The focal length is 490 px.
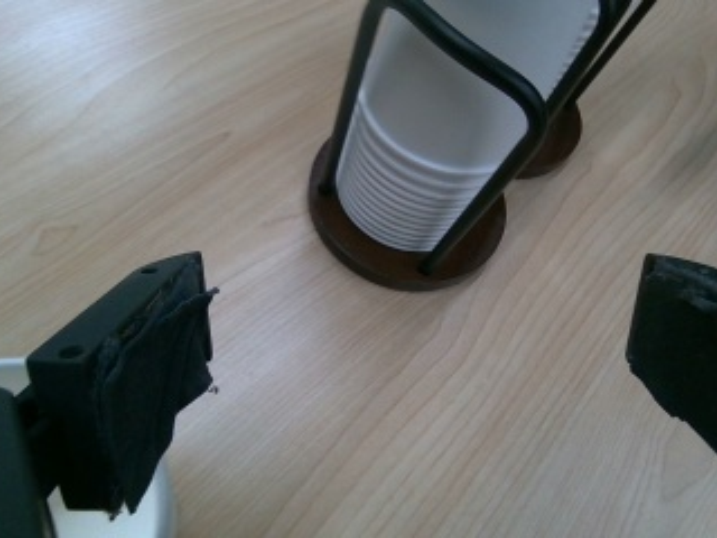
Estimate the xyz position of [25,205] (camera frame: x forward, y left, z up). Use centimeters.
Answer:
(23.1, 15.6, 3.0)

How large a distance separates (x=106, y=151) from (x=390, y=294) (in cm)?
16.3

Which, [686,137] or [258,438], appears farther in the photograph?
[686,137]

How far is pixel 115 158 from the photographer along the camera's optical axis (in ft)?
0.82

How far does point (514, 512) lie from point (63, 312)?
21.1 centimetres

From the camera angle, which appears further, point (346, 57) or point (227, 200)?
point (346, 57)

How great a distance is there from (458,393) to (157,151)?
19.5cm

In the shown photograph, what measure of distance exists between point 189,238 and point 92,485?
0.598 ft

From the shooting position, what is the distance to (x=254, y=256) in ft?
0.78

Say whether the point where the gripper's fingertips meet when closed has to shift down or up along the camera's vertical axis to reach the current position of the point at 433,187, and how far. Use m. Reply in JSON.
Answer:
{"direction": "up", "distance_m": 0.040}

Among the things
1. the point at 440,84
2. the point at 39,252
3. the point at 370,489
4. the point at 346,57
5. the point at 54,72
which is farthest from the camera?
the point at 346,57

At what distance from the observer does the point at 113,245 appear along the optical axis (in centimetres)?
22.9

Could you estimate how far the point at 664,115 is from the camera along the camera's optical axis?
34.4 cm

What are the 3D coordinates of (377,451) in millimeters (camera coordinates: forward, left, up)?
(206, -8, -77)

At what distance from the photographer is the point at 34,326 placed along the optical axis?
207mm

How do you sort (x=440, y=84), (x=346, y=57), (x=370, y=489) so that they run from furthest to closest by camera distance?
(x=346, y=57) → (x=370, y=489) → (x=440, y=84)

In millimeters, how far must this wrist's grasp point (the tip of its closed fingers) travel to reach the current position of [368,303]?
124

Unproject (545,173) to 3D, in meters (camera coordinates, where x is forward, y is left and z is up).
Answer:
(0.292, -0.114, 0.058)

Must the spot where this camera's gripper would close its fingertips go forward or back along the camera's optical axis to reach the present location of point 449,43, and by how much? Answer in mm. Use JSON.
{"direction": "forward", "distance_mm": 19}

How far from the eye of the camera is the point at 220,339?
0.712 ft

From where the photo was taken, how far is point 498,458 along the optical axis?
213mm

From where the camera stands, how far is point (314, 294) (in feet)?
0.77

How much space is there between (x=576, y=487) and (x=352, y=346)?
11.8 cm

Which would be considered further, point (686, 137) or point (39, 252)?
point (686, 137)

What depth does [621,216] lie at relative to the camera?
29.2 centimetres

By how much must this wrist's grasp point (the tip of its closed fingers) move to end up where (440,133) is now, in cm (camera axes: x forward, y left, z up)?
(6.0, -1.7, 5.6)

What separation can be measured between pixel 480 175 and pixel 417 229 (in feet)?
0.14
